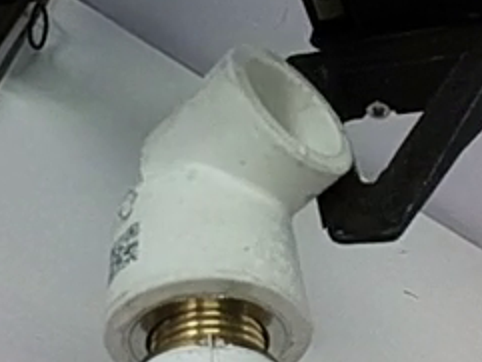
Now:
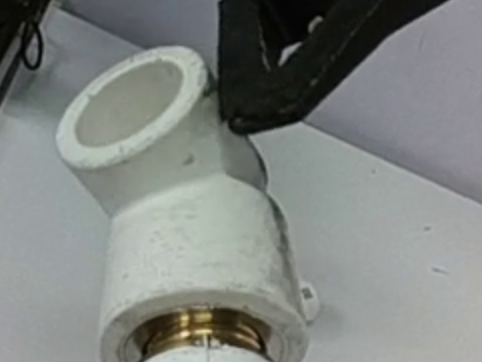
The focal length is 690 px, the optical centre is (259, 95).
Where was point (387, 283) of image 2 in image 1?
[359, 300]
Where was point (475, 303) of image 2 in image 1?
[441, 329]
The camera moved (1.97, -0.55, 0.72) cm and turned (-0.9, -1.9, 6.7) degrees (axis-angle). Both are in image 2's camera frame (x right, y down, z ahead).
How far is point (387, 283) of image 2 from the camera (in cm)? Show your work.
Same point in image 1: (359, 300)
Lens distortion: too large to triangulate
Depth by eye ~ 71.4 cm
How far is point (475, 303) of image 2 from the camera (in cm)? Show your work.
Same point in image 1: (441, 329)
Lens distortion: too large to triangulate
Depth by eye ~ 76.8 cm
